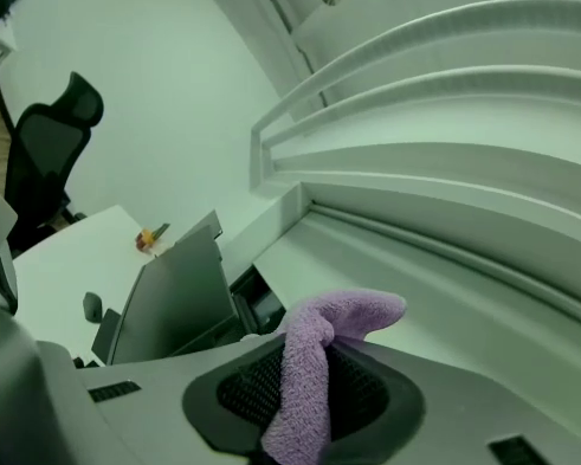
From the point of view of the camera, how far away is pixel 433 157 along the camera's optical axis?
57.2cm

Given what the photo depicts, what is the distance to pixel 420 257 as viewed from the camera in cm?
59.1

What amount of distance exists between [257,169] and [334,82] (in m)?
1.34

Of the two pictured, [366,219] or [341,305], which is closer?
[341,305]

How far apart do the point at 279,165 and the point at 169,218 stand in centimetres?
124.9

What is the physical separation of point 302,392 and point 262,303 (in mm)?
1239

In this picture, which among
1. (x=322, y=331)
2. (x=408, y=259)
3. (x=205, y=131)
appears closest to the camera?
(x=322, y=331)

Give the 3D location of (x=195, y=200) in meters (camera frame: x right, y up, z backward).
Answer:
(-0.958, 0.330, -1.728)

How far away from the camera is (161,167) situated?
4.942 ft

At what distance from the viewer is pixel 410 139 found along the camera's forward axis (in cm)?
64.1

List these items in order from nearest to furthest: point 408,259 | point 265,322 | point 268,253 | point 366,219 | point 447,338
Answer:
1. point 447,338
2. point 408,259
3. point 366,219
4. point 265,322
5. point 268,253

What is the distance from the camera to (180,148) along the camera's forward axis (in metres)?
1.54

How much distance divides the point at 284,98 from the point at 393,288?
1310 mm

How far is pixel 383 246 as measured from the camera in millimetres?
734

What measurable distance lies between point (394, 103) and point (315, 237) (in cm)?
77.9

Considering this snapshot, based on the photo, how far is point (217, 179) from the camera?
1780mm

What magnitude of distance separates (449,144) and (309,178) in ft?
2.87

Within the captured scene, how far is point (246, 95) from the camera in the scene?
1.70m

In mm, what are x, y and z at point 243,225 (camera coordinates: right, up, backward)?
(-323, 50, -1218)

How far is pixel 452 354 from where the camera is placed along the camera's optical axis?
1.018 feet

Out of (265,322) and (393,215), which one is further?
(265,322)

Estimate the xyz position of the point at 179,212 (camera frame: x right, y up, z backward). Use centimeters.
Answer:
(-111.4, 21.3, -167.4)

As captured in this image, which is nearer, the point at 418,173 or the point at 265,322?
the point at 418,173
